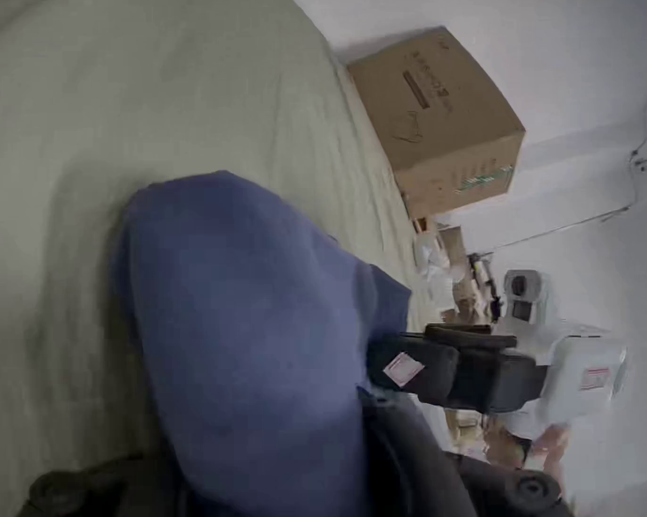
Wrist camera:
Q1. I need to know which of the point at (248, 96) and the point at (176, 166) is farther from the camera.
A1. the point at (248, 96)

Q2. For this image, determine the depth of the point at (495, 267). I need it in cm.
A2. 258 cm

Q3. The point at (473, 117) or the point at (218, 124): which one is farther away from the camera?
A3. the point at (473, 117)

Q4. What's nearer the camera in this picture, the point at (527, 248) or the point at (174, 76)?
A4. the point at (174, 76)

